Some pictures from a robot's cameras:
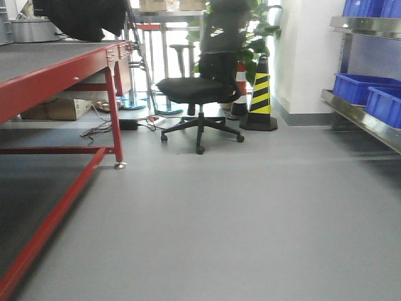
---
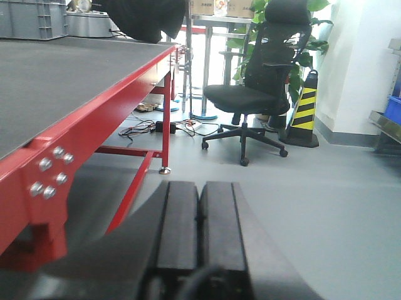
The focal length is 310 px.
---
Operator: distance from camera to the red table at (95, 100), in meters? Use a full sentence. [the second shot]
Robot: Looking through the camera, the red table at (95, 100) is about 0.71 m away.
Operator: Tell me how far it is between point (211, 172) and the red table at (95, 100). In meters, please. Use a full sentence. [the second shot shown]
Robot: In the real scene, point (211, 172) and the red table at (95, 100) are separated by 1.40 m, point to point.
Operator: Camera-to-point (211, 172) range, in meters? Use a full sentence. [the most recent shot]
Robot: In camera coordinates, point (211, 172) has a depth of 2.02 m.
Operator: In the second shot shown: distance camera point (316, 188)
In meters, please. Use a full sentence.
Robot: The camera depth at point (316, 188) is 1.90 m.
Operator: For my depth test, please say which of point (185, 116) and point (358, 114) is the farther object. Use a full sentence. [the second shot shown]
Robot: Comparing point (185, 116) with point (358, 114), the object at greater depth is point (185, 116).
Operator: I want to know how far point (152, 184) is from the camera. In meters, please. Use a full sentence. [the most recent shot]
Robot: The distance between the lens and point (152, 184) is 1.84 m.
